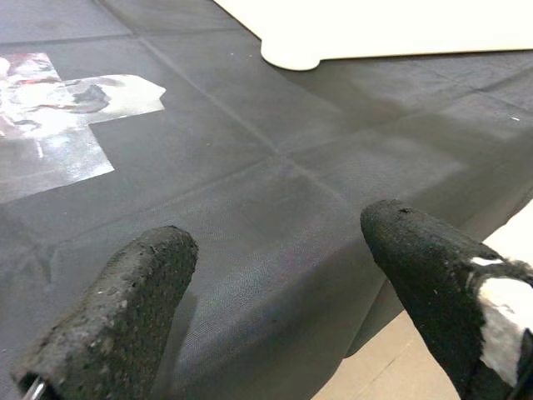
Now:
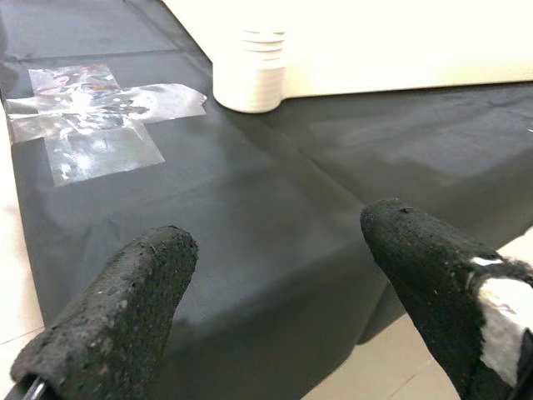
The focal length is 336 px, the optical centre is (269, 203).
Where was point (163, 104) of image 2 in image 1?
[115, 100]
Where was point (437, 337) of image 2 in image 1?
on the gripper
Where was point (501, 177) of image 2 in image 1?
[490, 169]
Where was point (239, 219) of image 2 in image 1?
[203, 240]
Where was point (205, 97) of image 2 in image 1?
[164, 90]
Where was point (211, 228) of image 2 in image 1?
hidden
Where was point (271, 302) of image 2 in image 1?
[245, 344]
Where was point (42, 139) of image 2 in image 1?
out of view
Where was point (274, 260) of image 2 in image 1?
[246, 290]
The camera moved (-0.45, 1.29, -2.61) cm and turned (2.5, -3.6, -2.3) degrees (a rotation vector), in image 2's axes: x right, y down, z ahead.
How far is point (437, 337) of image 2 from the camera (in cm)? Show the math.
In image 1: it moves with the camera, so can't triangulate
Depth ≈ 7.1 cm
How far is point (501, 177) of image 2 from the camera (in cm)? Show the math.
In image 1: (490, 169)
Lens distortion: small
Without the rotation = (490, 169) rotated by (-2.5, 3.6, 2.3) degrees = (522, 192)
Shift in x = 522 − 501 = 21 px
Pixels from centre = 522 − 269 = 253 px
Depth = (focal length × move right − pixels from centre × move ahead) ÷ shift = (336 × (-0.45) − 253 × (-2.61)) ÷ 21 = (-151.2 − (-660.33)) ÷ 21 = 509.13 ÷ 21 = 24.2 cm
